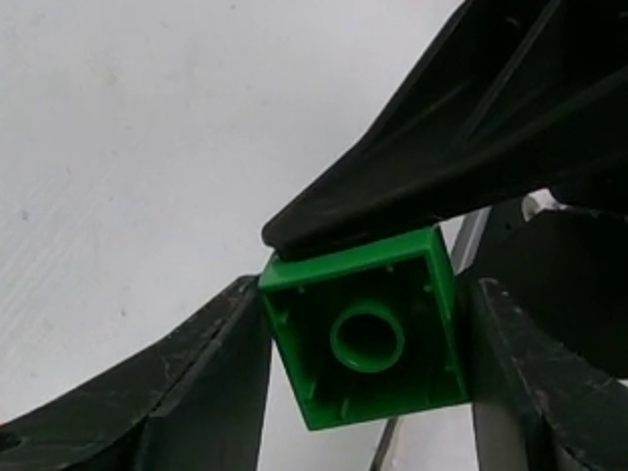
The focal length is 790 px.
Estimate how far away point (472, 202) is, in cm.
13.7
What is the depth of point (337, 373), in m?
0.144
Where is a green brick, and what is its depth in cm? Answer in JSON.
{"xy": [361, 317], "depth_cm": 14.1}
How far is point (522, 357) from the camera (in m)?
0.101
